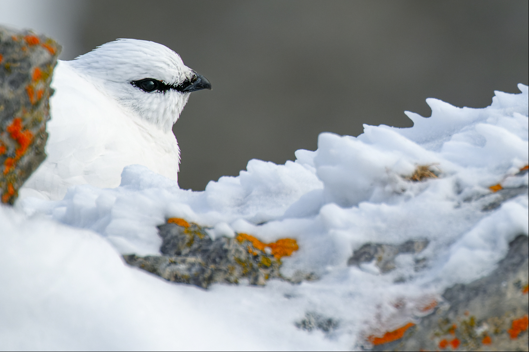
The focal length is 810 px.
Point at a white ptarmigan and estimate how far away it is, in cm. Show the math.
Pixel: (114, 117)
Opposite edges: (22, 196), (178, 56)
Apparent size = √((178 − 22)² + (196 − 56)²) = 210 px
Real size ≈ 9.8 cm
Distance = focal length × real size ÷ apparent size = 810 × 9.8 ÷ 210 = 37.8 cm
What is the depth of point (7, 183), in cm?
21.6
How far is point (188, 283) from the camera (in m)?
0.215
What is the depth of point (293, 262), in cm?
22.0
